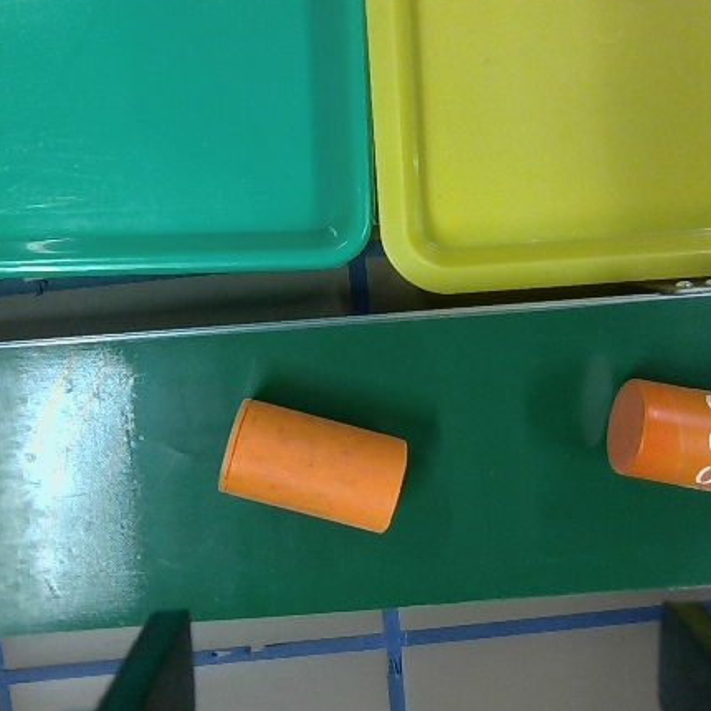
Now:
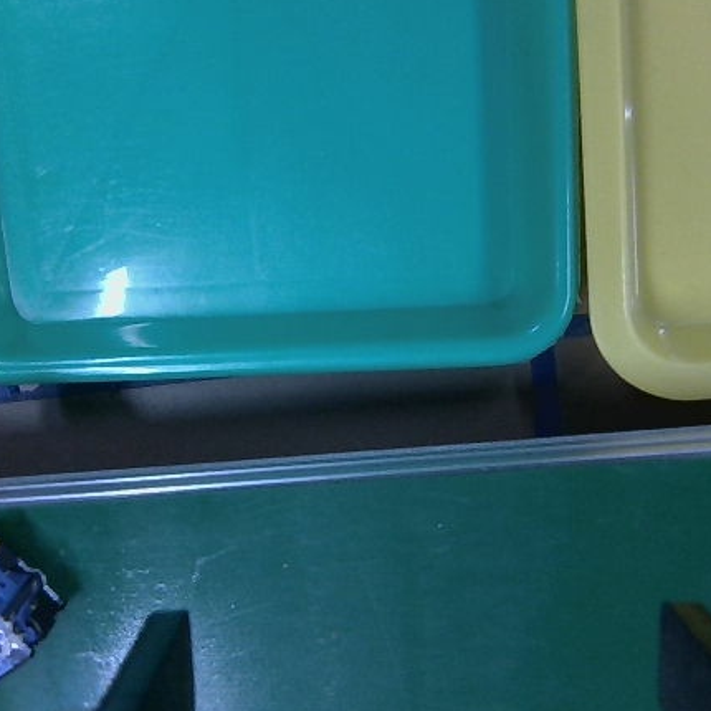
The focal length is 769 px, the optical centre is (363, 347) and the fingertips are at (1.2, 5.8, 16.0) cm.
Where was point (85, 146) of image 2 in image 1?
[22, 106]
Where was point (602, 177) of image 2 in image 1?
[386, 140]
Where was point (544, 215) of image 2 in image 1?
[350, 166]
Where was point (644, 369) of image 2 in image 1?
[420, 272]
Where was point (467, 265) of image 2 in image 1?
[301, 203]
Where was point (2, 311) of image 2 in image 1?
out of view
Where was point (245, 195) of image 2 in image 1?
[141, 148]
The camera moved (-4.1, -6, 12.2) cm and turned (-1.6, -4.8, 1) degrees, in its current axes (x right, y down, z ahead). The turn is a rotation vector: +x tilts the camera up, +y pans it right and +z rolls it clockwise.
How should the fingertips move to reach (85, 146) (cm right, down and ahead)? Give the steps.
Same point in image 1: (22, 106)
Lens distortion: small
With the camera's turn undone = (22, 106) rotated by (1.6, 4.8, -1) degrees = (90, 96)
Parallax in y = 96 − 146 = -50 px
Pixels from centre = 96 − 347 = -251 px
Depth = (focal length × move down − pixels from centre × move ahead) / parallax = (769 × (-6) − (-251) × 12.2) / (-50) = (-4614 − (-3062.2)) / (-50) = -1551.8 / (-50) = 31.0 cm
Right of the camera = (x − centre x) × depth / focal length = (85 − 363) × 31.0 / 769 = -11.2 cm
Down from the camera = (y − centre y) × depth / focal length = (146 − 347) × 31.0 / 769 = -8.1 cm
From the fingertips = (right, down, depth) − fingertips = (-11.2, -8.1, 31.0) − (1.2, 5.8, 16.0) = (-12.4, -13.9, 15.0) cm
Would the fingertips close on that exact spot? no
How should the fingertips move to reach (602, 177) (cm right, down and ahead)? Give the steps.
Same point in image 1: (386, 140)
Lens distortion: small
With the camera's turn undone = (386, 140) rotated by (1.6, 4.8, -1) degrees = (447, 115)
Parallax in x = 447 − 602 = -155 px
Pixels from centre = 447 − 363 = 84 px
Depth = (focal length × move right − pixels from centre × move ahead) / parallax = (769 × (-4.1) − 84 × 12.2) / (-155) = (-3152.9 − 1024.8) / (-155) = -4177.7 / (-155) = 27.0 cm
Right of the camera = (x − centre x) × depth / focal length = (602 − 363) × 27.0 / 769 = 8.4 cm
Down from the camera = (y − centre y) × depth / focal length = (177 − 347) × 27.0 / 769 = -6.0 cm
From the fingertips = (right, down, depth) − fingertips = (8.4, -6.0, 27.0) − (1.2, 5.8, 16.0) = (7.2, -11.8, 11.0) cm
Would the fingertips close on that exact spot? no
